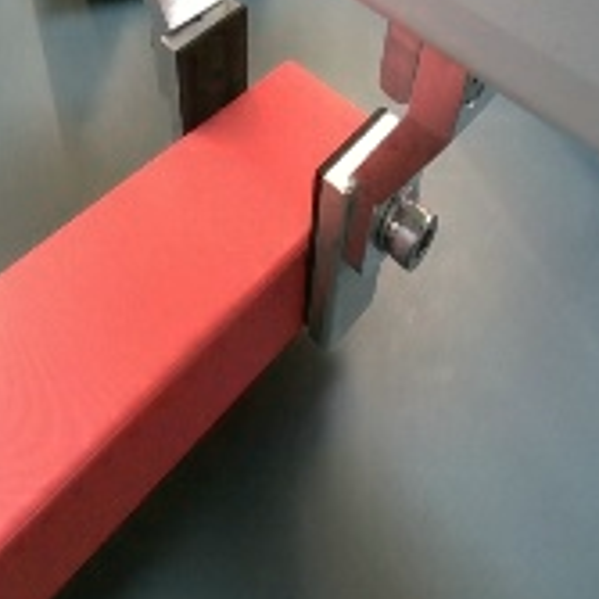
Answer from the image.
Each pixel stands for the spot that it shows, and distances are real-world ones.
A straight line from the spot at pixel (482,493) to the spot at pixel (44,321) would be 109 millimeters long.
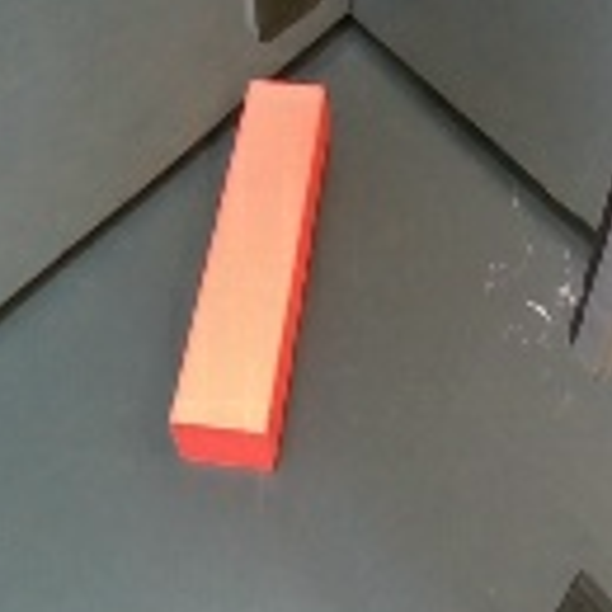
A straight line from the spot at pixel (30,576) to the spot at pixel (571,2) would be 308 millimeters long.
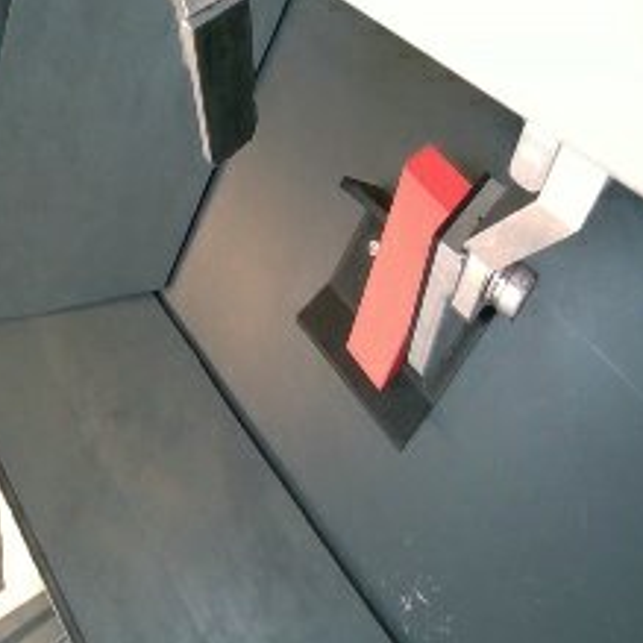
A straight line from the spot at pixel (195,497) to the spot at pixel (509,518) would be 279 millimeters long.
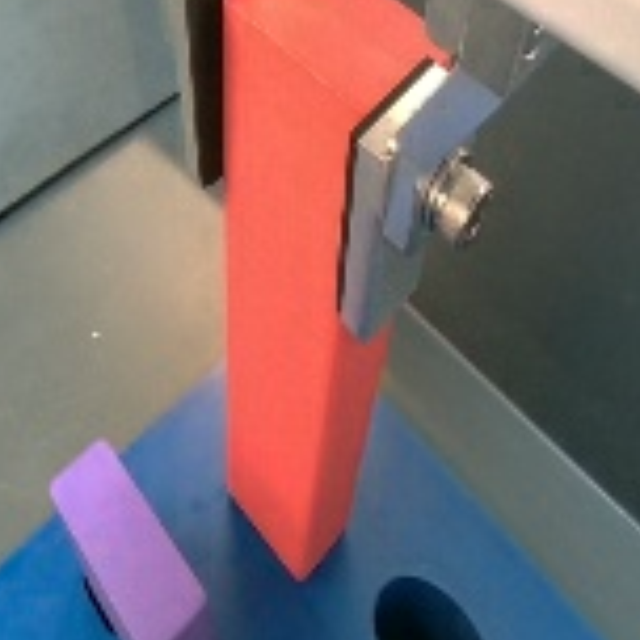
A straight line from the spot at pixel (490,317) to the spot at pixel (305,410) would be 183 millimeters long.
